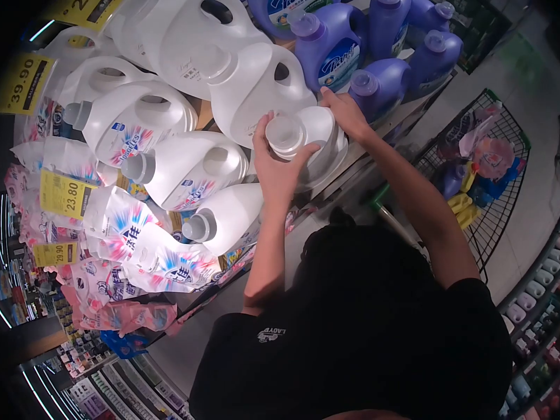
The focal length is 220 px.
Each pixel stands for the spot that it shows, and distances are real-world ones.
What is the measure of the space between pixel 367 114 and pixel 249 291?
0.473 m

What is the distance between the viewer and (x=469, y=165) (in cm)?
63.3

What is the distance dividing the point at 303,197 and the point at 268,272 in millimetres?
315

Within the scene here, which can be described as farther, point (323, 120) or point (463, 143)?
point (463, 143)

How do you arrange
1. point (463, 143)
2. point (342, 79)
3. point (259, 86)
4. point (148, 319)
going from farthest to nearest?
1. point (148, 319)
2. point (463, 143)
3. point (342, 79)
4. point (259, 86)

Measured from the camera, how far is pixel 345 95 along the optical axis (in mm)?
369

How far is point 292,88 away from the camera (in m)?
0.427

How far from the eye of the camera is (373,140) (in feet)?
1.155

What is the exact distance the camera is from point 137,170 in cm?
35.1

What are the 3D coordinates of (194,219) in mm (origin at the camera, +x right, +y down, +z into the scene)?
(-170, 17, 406)

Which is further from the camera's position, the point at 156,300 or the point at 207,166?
the point at 156,300

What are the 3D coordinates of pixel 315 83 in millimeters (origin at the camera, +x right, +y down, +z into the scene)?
(80, -306, 451)

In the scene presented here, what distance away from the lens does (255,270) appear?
1.345 ft

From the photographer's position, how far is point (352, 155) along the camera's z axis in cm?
62.0

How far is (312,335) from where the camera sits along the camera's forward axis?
1519 millimetres

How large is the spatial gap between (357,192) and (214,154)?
3.731 ft

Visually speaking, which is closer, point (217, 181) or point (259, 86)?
point (259, 86)

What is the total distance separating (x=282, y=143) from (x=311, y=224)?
3.680 feet

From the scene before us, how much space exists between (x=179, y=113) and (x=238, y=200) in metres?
0.264

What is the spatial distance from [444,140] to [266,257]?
3.011ft

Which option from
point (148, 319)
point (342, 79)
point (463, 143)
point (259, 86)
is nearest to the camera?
point (259, 86)

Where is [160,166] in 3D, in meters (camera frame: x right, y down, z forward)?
(-0.245, -0.091, 0.385)

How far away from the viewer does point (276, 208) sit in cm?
37.0
